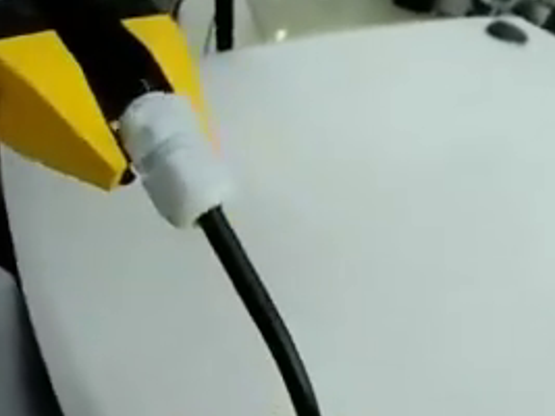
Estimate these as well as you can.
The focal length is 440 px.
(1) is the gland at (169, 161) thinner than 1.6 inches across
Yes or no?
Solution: Yes.
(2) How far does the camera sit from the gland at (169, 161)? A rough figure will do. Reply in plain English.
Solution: The camera sees the gland at (169, 161) at a depth of 4 inches.
